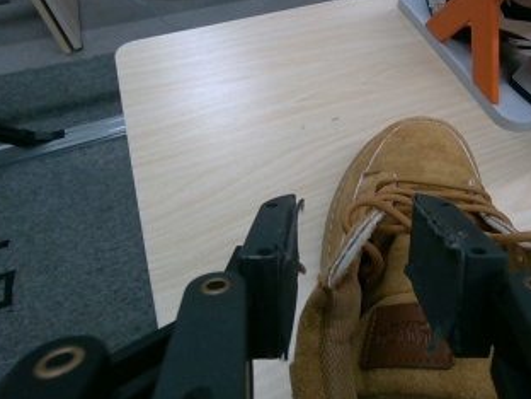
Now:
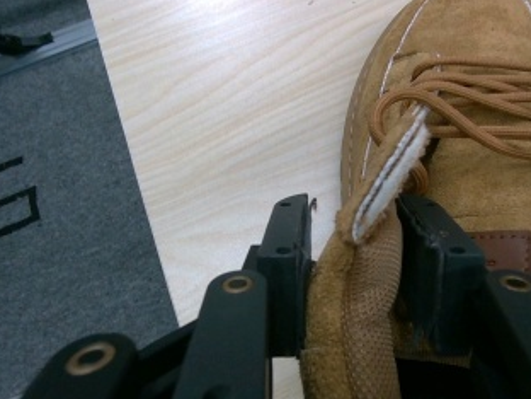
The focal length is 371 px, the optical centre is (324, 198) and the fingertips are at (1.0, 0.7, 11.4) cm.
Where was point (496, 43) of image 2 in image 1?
[436, 169]
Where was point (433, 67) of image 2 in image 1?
[390, 183]
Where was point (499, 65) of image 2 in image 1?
[437, 185]
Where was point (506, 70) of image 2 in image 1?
[442, 188]
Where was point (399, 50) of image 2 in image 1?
[367, 169]
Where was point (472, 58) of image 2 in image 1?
[418, 179]
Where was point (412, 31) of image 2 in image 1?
[378, 156]
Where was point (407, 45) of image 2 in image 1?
[374, 166]
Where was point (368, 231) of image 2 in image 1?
[337, 281]
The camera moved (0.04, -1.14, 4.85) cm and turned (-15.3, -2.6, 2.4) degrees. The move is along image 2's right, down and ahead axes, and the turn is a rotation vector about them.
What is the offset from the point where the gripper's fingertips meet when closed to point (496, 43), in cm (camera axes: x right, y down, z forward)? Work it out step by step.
Same point in image 1: (436, 169)
Lens distortion: small
With the camera's turn undone = (436, 169) rotated by (15.3, 2.6, -2.4) degrees = (459, 58)
Shift in x = 459 − 496 = -37 px
Pixels from centre = 459 − 324 = 135 px
Depth = (focal length × move right − pixels from centre × move ahead) / shift = (371 × 0.04 − 135 × 4.85) / (-37) = (14.84 − 654.75) / (-37) = -639.91 / (-37) = 17.3 cm
Right of the camera = (x − centre x) × depth / focal length = (496 − 324) × 17.3 / 371 = 8.0 cm
Down from the camera = (y − centre y) × depth / focal length = (43 − 198) × 17.3 / 371 = -7.2 cm
Offset = (right, down, depth) − fingertips = (8.0, -7.2, 17.3) − (1.0, 0.7, 11.4) = (7.0, -7.9, 5.9) cm
Between the fingers? no
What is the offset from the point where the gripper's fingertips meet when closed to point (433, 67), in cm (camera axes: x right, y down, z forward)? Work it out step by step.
Same point in image 1: (390, 183)
Lens distortion: small
With the camera's turn undone = (390, 183) rotated by (15.3, 2.6, -2.4) degrees = (408, 76)
Shift in x = 408 − 433 = -25 px
Pixels from centre = 408 − 324 = 84 px
Depth = (focal length × move right − pixels from centre × move ahead) / shift = (371 × 0.04 − 84 × 4.85) / (-25) = (14.84 − 407.4) / (-25) = -392.56 / (-25) = 15.7 cm
Right of the camera = (x − centre x) × depth / focal length = (433 − 324) × 15.7 / 371 = 4.6 cm
Down from the camera = (y − centre y) × depth / focal length = (67 − 198) × 15.7 / 371 = -5.5 cm
Offset = (right, down, depth) − fingertips = (4.6, -5.5, 15.7) − (1.0, 0.7, 11.4) = (3.6, -6.2, 4.3) cm
Between the fingers? no
